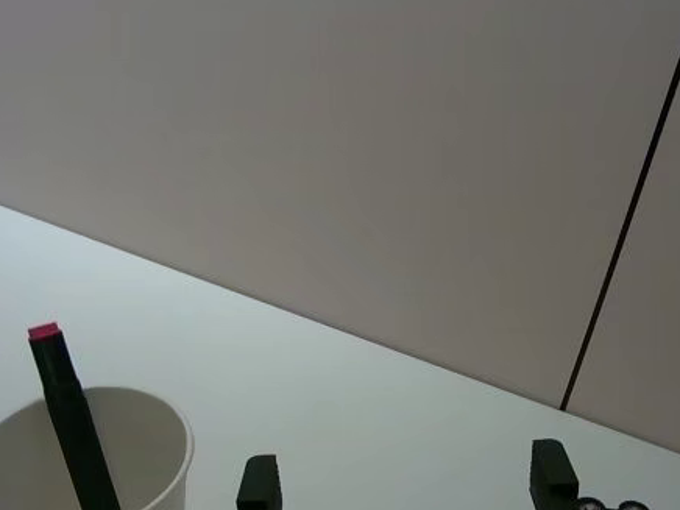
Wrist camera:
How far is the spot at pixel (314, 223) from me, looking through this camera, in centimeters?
52.1 centimeters.
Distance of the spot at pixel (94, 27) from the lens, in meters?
0.545 meters.
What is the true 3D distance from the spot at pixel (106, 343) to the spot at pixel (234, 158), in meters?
0.186 meters.
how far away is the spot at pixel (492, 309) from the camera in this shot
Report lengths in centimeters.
47.0 centimeters.
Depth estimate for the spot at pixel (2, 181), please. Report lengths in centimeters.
68.8 centimeters.
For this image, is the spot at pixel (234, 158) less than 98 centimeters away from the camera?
Yes.
